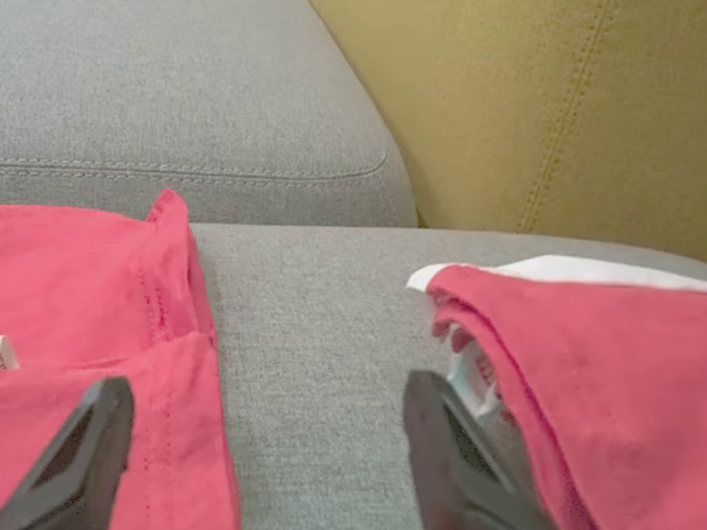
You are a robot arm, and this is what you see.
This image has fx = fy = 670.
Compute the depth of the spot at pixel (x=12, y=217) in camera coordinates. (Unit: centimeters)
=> 24.7 cm
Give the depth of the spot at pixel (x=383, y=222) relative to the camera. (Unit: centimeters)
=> 46.7 cm
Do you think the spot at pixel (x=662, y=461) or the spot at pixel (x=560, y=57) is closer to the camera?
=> the spot at pixel (x=662, y=461)
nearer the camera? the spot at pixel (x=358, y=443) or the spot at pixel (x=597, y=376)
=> the spot at pixel (x=597, y=376)
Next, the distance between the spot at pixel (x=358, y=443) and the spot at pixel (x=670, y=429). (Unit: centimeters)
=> 7.3 cm
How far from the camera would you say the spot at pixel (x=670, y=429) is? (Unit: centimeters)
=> 13.8 cm
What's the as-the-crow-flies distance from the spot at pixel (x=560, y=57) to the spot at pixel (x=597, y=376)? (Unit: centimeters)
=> 33.2 cm
